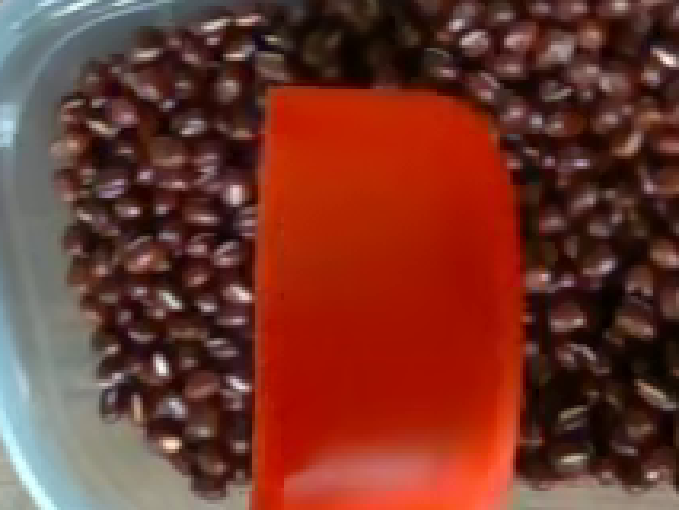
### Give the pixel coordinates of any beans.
(664, 154)

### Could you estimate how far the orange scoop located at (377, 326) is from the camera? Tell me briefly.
It's about 0.102 metres away.

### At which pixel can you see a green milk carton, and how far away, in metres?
I can't spot any green milk carton.

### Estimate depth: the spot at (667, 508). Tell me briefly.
0.175 metres from the camera.

